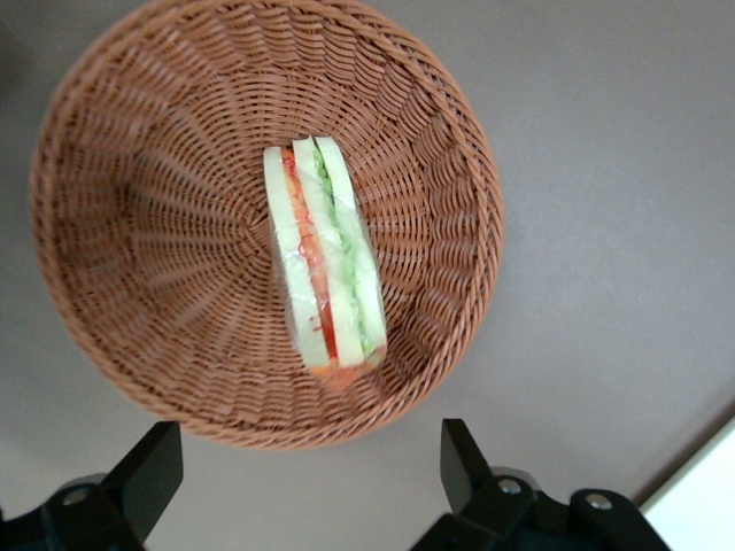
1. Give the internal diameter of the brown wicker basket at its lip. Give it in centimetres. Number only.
27.5
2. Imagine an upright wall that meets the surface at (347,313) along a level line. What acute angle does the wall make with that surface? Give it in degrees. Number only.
65
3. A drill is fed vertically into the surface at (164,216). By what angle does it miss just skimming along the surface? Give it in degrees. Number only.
86
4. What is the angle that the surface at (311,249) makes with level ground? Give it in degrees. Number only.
36
